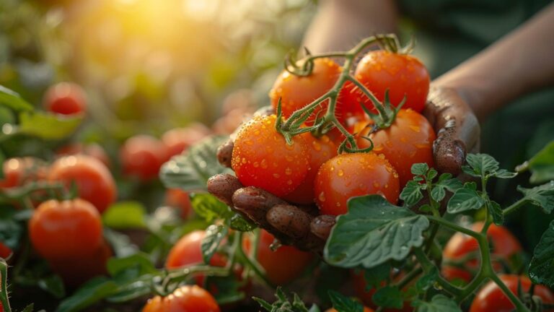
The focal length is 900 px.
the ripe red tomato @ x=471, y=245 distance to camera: 70.8 centimetres
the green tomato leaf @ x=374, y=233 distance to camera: 50.2 centimetres
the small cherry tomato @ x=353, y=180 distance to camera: 53.6 centimetres
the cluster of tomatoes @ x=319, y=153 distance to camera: 56.8 centimetres
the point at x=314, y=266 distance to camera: 67.2 centimetres
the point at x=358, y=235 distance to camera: 50.0 centimetres
